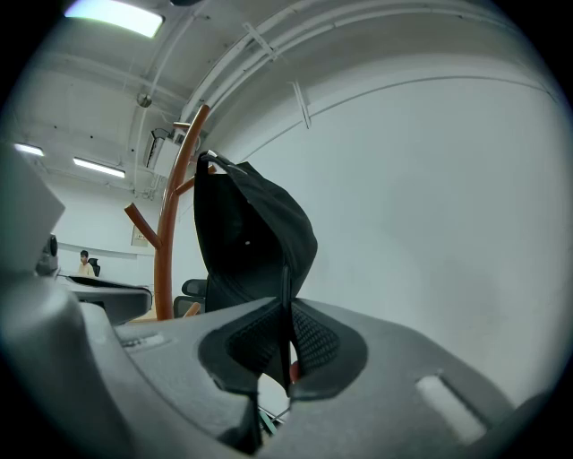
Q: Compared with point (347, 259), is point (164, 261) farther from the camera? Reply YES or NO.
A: NO
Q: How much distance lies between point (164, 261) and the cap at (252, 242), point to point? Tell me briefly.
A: Between point (164, 261) and the cap at (252, 242), the distance is 0.152m.
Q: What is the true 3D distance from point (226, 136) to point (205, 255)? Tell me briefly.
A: The distance separating point (226, 136) and point (205, 255) is roughly 2.012m.
